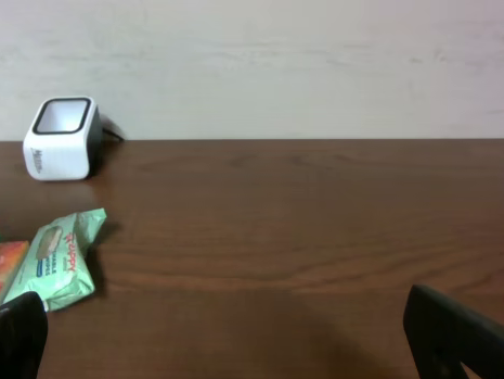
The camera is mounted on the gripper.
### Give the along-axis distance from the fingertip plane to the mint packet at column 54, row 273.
0.166m

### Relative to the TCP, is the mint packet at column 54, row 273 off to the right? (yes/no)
no

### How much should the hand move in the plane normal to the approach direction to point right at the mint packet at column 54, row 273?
0.139m left and 0.111m down

